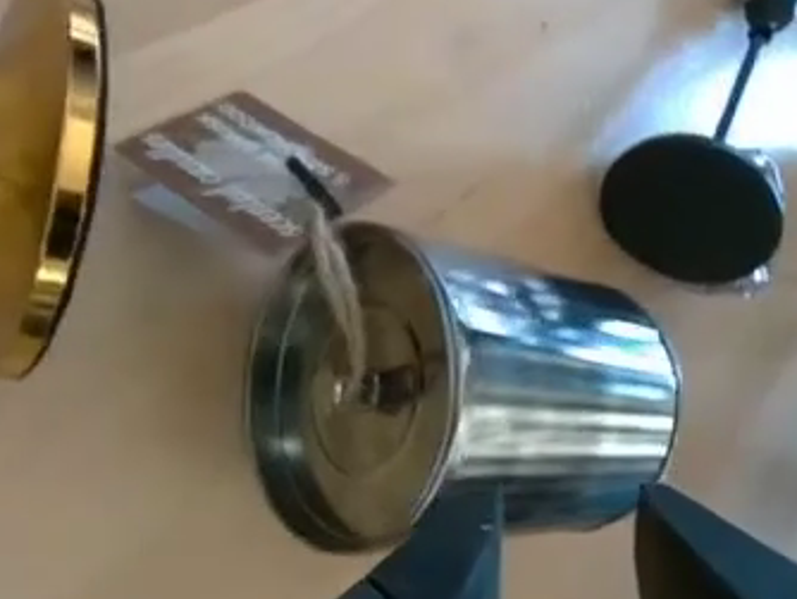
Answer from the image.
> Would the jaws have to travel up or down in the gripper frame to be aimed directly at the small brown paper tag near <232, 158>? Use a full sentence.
In the gripper's frame, pointing straight at the small brown paper tag near <232, 158> requires the gripper to move up.
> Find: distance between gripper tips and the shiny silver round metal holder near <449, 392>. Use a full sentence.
The straight-line distance between the gripper tips and the shiny silver round metal holder near <449, 392> is 5.1 centimetres.
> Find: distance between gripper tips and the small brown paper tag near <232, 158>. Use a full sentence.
The straight-line distance between the gripper tips and the small brown paper tag near <232, 158> is 13.4 centimetres.
